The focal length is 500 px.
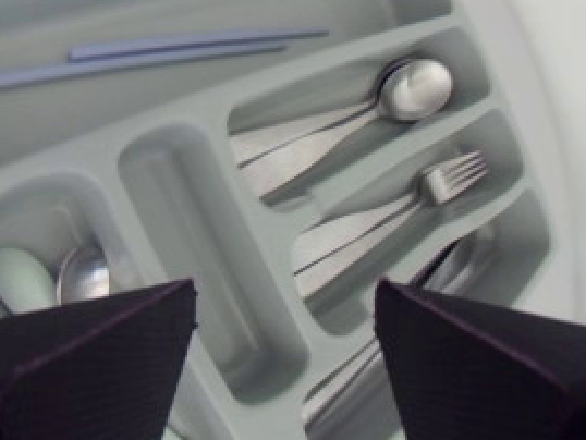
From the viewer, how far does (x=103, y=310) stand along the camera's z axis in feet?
0.284

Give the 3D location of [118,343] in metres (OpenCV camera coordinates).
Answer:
(-0.031, 0.022, 0.082)

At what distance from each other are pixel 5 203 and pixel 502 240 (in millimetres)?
348

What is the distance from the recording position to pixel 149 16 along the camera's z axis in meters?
0.243

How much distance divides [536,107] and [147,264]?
48.4 cm

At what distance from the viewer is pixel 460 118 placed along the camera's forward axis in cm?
31.0

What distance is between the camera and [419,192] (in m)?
0.339

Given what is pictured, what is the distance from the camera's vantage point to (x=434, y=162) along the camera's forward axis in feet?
1.165

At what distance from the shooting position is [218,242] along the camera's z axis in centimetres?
22.4

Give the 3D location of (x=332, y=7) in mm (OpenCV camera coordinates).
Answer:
(28, -149, 325)

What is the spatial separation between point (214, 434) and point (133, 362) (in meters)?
0.130

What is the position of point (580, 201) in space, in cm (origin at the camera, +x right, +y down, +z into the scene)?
(38.8, -1.6, 59.0)

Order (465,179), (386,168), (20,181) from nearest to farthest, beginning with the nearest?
(20,181), (386,168), (465,179)

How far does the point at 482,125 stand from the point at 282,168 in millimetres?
168

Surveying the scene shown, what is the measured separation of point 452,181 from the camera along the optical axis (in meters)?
0.353

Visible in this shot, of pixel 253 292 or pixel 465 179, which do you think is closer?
pixel 253 292

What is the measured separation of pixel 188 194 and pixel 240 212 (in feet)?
0.107

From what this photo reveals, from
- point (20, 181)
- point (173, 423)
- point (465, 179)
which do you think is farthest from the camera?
point (465, 179)

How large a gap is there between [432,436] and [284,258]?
0.137 metres

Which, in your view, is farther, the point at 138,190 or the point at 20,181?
the point at 138,190

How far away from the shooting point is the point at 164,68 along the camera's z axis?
0.802 ft

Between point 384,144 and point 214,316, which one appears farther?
point 384,144

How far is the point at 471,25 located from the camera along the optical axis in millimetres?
331
